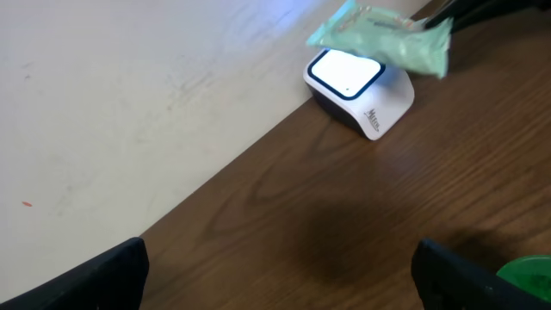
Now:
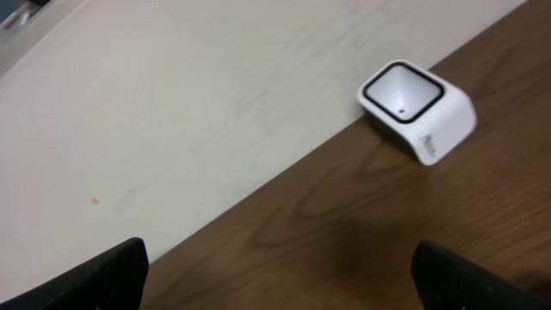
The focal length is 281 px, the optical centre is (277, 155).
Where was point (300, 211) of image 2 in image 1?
[255, 195]
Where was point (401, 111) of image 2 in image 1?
[345, 89]
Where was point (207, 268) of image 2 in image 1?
[162, 262]
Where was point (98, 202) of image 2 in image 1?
[31, 205]
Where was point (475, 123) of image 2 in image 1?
[413, 97]
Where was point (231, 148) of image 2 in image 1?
[178, 136]
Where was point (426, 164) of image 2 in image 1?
[372, 138]
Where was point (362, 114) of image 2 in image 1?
[310, 94]
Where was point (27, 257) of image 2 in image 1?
out of view
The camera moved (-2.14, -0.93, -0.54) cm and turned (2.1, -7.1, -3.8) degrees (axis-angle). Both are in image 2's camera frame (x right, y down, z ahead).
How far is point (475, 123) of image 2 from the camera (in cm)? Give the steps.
Match in image 1: (413, 97)
Lens distortion: small
Corrected for the turn = (413, 97) rotated by (-2.1, 7.1, 3.8) degrees = (461, 115)
Parallax in x = 461 - 475 = -14 px
Pixels from centre = 461 - 277 = 184 px
Depth = (focal length * move right - pixels from centre * move ahead) / parallax = (281 * (-2.14) - 184 * (-0.54)) / (-14) = (-601.34 - (-99.36)) / (-14) = -501.98 / (-14) = 35.9 cm
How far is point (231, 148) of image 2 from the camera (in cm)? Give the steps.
Match in image 1: (178, 136)
Lens distortion: small
Corrected for the turn = (178, 136) rotated by (-2.1, 7.1, 3.8) degrees = (217, 142)
Parallax in x = 217 - 231 = -14 px
Pixels from centre = 217 - 277 = -60 px
Depth = (focal length * move right - pixels from centre * move ahead) / parallax = (281 * (-2.14) - (-60) * (-0.54)) / (-14) = (-601.34 - 32.4) / (-14) = -633.74 / (-14) = 45.3 cm
